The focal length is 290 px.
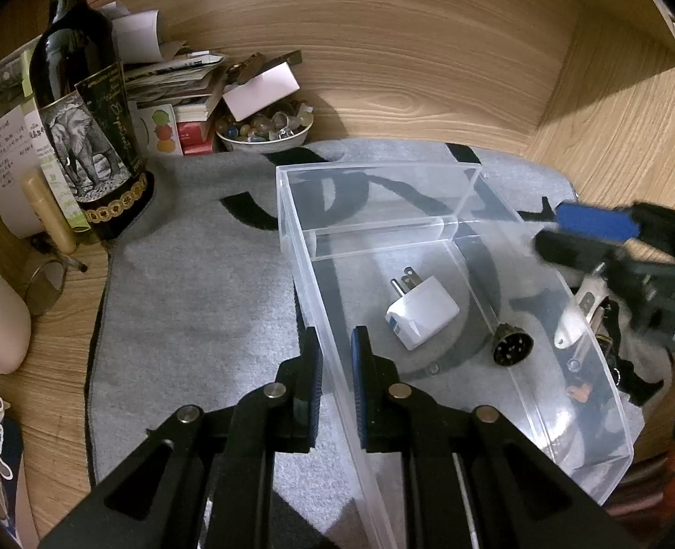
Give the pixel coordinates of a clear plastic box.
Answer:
[380,167]

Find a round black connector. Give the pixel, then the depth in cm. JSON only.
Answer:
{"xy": [512, 349], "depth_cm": 16.8}

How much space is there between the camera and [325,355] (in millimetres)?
106

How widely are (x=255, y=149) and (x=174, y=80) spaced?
107 millimetres

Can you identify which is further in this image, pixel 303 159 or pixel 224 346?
pixel 303 159

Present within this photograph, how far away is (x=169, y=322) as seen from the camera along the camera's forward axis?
0.560 ft

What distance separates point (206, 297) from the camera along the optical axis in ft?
0.609

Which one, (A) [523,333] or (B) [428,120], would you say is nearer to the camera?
(A) [523,333]

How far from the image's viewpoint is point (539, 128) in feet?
1.191

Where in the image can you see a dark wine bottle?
(84,118)

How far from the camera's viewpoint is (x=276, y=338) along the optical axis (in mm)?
177

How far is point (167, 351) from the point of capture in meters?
0.159

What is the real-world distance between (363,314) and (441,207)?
0.370ft

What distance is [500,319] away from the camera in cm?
20.2

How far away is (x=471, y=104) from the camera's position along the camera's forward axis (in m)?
0.339

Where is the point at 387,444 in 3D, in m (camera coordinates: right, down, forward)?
(0.013, 0.046, 0.066)

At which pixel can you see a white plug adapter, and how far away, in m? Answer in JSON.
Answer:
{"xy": [423, 312], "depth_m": 0.160}

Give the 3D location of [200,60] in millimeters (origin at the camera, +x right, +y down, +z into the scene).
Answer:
(-115, -177, 166)

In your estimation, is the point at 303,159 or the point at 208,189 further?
the point at 303,159

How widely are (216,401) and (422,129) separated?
1.367 feet

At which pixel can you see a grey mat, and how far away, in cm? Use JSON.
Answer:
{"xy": [190, 299], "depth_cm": 18.3}

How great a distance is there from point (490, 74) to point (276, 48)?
30.5 cm
